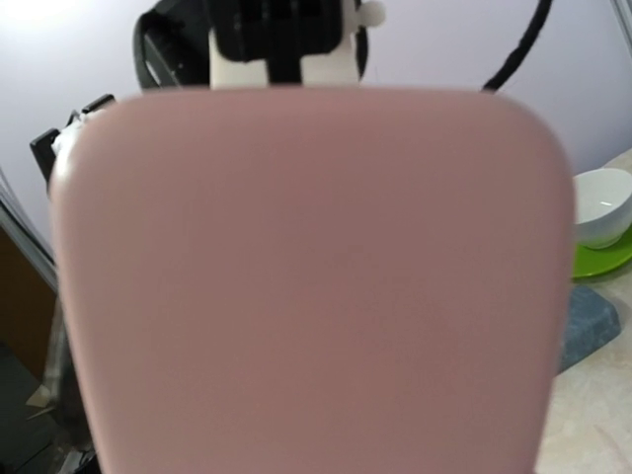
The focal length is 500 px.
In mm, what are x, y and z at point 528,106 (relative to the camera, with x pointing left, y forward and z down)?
(-346, 750, -209)

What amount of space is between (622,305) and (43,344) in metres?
1.619

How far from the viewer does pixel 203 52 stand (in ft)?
0.675

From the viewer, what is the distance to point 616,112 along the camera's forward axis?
2.499 ft

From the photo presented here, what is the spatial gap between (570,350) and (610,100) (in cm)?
51.5

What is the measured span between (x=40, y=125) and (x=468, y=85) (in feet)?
2.175

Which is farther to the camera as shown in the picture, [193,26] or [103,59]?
[103,59]

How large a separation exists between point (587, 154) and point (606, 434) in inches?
21.77

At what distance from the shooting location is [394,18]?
69.3 cm

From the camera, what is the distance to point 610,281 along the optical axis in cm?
52.8

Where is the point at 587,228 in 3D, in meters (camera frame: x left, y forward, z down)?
(-0.318, 0.536, -0.010)

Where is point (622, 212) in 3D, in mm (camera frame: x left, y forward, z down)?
(-357, 522, -28)

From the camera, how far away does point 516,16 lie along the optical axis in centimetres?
70.1

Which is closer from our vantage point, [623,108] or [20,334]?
[623,108]

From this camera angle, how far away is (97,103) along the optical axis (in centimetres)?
45.1

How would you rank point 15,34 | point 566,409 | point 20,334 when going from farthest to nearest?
1. point 20,334
2. point 15,34
3. point 566,409

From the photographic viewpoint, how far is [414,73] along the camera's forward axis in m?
0.723

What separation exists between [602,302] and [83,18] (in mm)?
765

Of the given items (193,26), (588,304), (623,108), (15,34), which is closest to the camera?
(193,26)

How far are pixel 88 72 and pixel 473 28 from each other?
1.904ft

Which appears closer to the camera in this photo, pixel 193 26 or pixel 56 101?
pixel 193 26

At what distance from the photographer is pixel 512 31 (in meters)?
0.708

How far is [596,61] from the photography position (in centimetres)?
73.0
